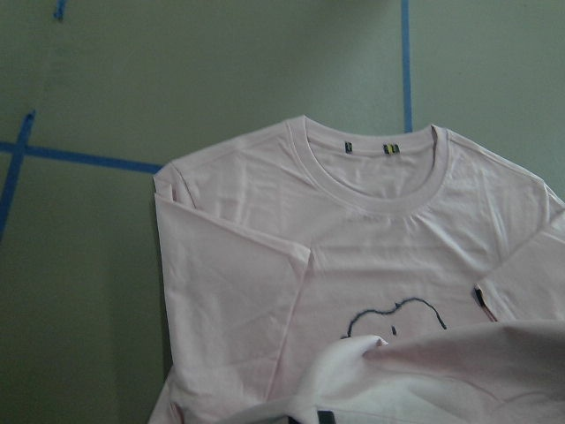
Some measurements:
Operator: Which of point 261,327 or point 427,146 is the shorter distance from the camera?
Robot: point 261,327
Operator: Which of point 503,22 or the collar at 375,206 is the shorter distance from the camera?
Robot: collar at 375,206
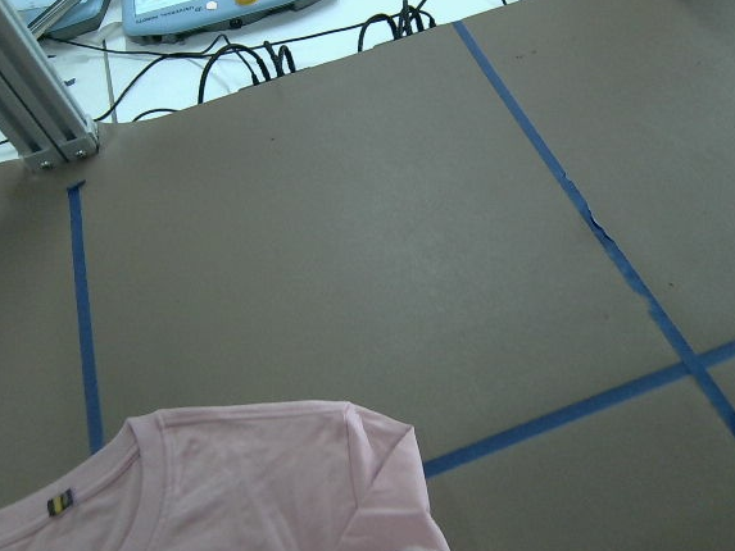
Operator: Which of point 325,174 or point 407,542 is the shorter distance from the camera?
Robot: point 407,542
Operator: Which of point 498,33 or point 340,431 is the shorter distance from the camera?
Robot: point 340,431
